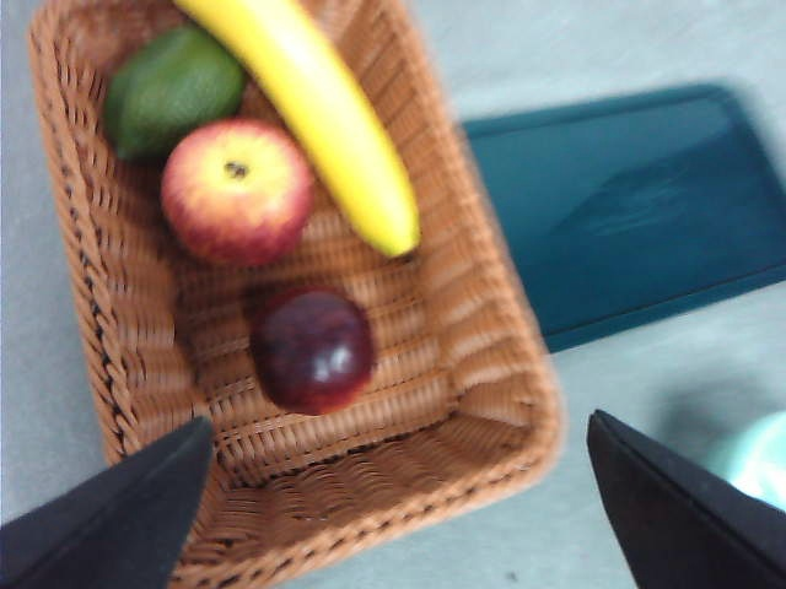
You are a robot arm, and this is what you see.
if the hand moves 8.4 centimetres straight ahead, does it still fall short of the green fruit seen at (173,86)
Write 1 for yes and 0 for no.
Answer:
1
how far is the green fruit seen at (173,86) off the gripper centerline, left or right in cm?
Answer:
11.2 centimetres left
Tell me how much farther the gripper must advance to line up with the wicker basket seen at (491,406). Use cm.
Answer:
14.5 centimetres
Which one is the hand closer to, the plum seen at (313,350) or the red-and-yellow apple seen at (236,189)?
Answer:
the plum
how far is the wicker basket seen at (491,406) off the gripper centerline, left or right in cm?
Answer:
4.5 centimetres right
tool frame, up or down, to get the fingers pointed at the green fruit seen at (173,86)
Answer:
up
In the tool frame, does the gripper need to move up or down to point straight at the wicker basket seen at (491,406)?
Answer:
down
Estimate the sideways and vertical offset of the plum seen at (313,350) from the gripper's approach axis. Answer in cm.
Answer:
4.0 centimetres left, then 3.7 centimetres down
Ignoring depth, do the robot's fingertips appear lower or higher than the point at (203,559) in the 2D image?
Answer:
higher
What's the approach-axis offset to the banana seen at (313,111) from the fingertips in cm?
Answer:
19.3 centimetres
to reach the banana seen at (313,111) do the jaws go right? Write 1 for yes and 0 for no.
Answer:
0
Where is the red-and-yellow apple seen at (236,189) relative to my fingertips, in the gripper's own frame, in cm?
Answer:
7.4 centimetres left, then 2.8 centimetres up, then 14.3 centimetres forward
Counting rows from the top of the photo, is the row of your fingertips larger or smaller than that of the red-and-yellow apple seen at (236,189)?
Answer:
larger
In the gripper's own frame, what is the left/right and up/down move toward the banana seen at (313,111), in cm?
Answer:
4.6 centimetres left, then 5.9 centimetres up
